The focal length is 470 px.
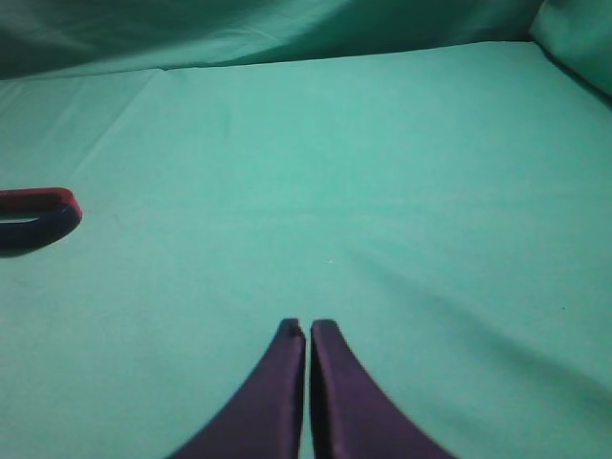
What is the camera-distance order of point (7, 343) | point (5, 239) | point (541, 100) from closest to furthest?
point (7, 343)
point (5, 239)
point (541, 100)

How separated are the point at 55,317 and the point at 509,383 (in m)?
0.282

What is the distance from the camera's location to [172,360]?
279 mm

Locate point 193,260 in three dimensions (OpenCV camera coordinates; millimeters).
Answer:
(-85, 36, 350)

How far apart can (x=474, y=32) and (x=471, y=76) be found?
5.40 inches

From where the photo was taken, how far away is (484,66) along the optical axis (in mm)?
593

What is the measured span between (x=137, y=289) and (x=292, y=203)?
0.141 m

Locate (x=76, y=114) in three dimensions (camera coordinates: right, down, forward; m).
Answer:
(-0.301, -0.127, 0.613)

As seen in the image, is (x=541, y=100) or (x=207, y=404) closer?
(x=207, y=404)

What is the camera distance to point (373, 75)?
2.003 feet

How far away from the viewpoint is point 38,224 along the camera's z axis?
373 mm

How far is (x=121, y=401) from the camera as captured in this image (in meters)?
0.258

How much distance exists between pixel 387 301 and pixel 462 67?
410 mm

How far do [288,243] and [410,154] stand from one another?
0.538 ft

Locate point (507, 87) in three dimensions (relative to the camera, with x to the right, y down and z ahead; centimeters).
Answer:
(22.7, -14.2, 53.9)

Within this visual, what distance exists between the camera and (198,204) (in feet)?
1.351

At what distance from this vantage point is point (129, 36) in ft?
2.397

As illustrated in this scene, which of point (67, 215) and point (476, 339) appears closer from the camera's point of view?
point (476, 339)

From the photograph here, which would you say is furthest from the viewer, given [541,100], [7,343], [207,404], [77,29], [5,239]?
[77,29]

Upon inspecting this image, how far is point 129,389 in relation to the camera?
26.4 cm

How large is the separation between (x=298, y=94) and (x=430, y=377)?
0.415m

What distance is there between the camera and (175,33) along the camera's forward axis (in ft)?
2.367

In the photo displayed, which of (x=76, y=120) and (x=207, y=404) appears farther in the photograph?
(x=76, y=120)
